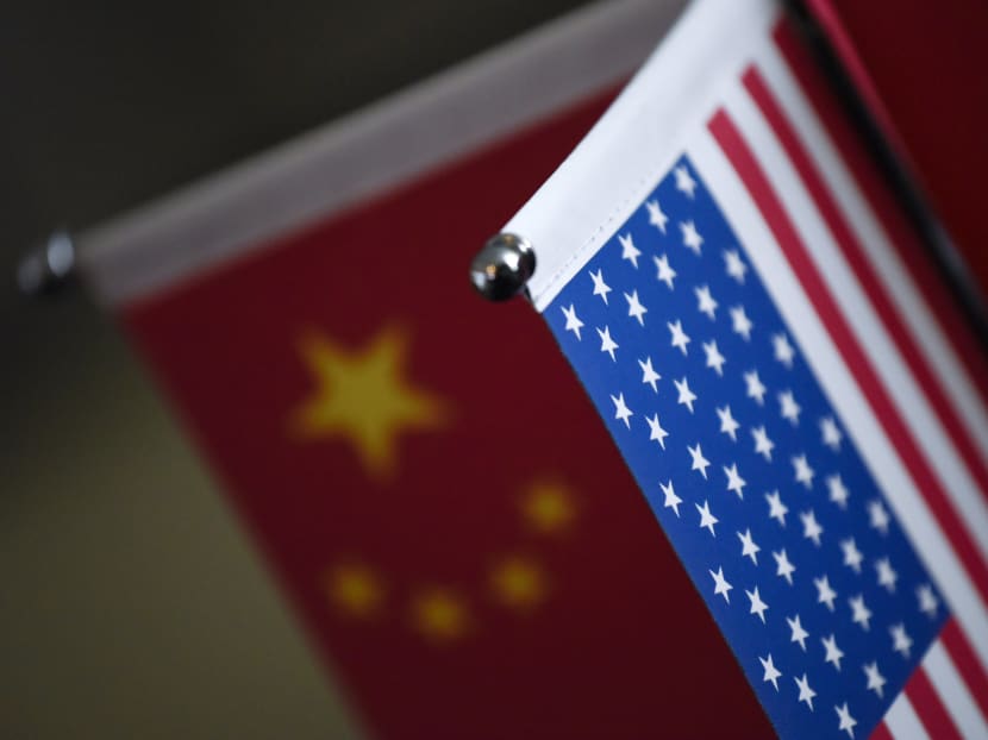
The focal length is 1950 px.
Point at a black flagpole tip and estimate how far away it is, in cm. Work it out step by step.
Position in the image: (502, 267)
Edge pixels: (481, 294), (524, 239)
Span in pixels = √((524 - 481)² + (294 - 239)²) = 70 px
Actual span ≈ 1.4 cm
Distance from the camera = focal length × actual span / span in pixels = 1950 × 1.4 / 70 = 39.0 cm
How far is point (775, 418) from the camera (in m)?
0.447
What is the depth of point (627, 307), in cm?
41.5
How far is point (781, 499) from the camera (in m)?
0.437
